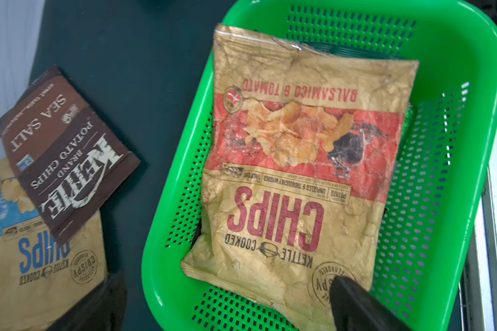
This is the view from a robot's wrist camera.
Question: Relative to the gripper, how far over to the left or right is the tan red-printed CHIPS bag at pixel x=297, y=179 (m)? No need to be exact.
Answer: right: 0.08

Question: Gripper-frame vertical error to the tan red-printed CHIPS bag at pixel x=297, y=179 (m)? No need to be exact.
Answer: down: 0.03

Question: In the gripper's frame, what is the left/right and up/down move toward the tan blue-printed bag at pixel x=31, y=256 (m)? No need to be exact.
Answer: left: 0.31, down: 0.19

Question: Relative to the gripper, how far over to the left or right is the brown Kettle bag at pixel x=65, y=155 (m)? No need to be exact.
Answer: left: 0.26

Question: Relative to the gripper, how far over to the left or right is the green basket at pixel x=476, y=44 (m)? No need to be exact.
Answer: right: 0.22

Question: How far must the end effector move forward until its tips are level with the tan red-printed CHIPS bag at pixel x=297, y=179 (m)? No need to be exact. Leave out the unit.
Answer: 0.15

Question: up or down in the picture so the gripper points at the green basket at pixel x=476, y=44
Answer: up

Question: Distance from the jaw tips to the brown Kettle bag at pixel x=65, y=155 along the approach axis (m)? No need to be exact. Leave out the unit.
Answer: 0.25

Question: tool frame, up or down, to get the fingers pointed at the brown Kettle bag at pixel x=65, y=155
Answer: down

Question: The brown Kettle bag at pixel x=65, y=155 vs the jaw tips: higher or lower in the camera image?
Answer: higher

